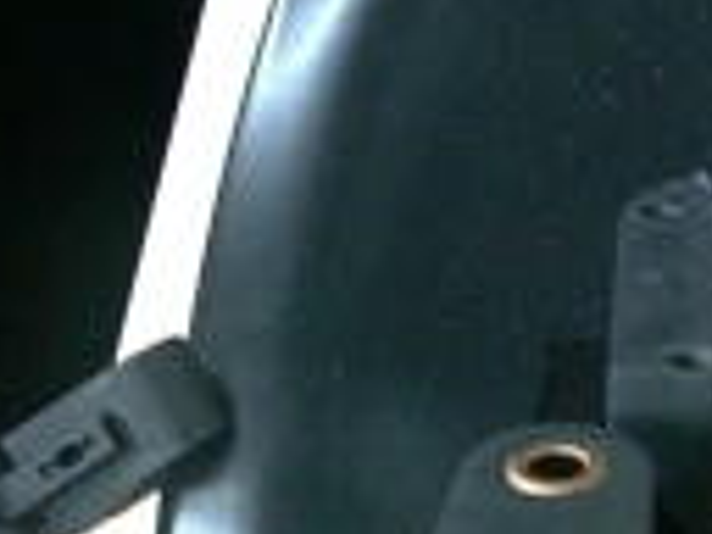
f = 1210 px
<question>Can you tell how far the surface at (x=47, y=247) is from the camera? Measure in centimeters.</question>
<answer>117.9 cm</answer>
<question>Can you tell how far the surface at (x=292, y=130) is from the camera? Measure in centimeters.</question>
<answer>27.3 cm</answer>
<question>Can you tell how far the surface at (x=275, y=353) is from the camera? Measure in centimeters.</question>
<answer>26.1 cm</answer>
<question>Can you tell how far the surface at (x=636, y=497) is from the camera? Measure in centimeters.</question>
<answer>6.6 cm</answer>
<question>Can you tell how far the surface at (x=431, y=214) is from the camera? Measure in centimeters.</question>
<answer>23.0 cm</answer>
